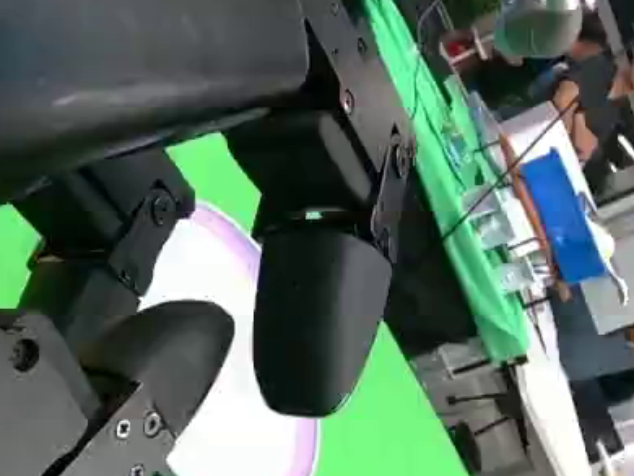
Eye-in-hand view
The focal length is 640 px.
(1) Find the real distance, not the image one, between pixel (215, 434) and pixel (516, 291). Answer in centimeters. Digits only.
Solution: 94.7
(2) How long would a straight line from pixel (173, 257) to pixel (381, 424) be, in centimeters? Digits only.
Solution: 30.0
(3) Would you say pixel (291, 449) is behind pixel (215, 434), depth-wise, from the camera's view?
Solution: yep
